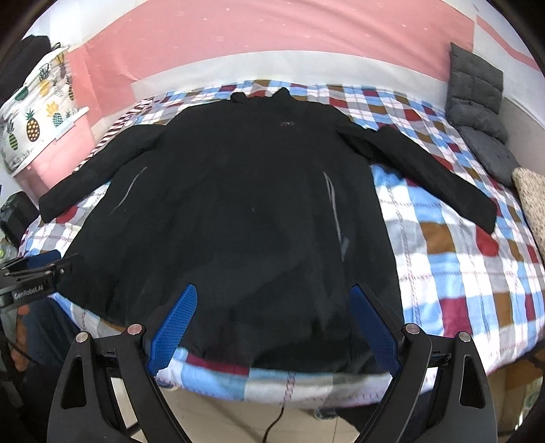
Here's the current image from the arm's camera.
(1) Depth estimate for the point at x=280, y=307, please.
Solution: 0.185 m.
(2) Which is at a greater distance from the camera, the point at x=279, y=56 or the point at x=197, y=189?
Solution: The point at x=279, y=56.
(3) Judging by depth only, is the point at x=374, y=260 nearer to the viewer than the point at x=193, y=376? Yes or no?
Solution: No.
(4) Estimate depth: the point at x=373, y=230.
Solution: 0.243 m.
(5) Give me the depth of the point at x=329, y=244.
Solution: 0.231 m.
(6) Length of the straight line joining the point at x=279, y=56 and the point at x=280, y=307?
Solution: 0.897 m.
